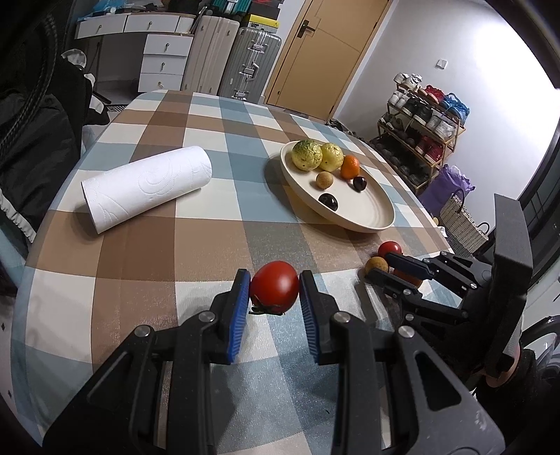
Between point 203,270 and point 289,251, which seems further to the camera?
point 289,251

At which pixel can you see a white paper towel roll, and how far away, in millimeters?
[147, 187], 149 millimeters

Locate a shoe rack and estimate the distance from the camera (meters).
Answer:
(420, 116), 1.175 meters

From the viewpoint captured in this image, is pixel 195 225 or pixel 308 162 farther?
pixel 308 162

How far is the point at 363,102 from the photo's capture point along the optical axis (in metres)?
2.01

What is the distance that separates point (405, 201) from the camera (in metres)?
0.42

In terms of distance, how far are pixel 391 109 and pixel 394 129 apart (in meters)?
0.30

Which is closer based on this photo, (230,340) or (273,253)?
(230,340)

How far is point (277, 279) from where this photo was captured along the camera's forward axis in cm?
11.0

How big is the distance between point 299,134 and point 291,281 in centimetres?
39.4

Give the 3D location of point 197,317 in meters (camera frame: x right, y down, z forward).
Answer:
(-0.030, 0.039, 0.075)

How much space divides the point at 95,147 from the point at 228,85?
1.50 metres

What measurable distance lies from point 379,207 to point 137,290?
1.117 ft

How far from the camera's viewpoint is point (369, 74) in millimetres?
1860

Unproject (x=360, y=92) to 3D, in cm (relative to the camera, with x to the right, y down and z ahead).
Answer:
(99.9, -146.9, 203.0)

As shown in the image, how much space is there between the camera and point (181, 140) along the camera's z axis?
0.27 m

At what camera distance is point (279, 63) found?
1.74 m

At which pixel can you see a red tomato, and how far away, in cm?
(275, 291), 10.7 cm

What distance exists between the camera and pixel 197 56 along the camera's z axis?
112.6cm

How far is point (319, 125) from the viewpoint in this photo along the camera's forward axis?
1.849ft
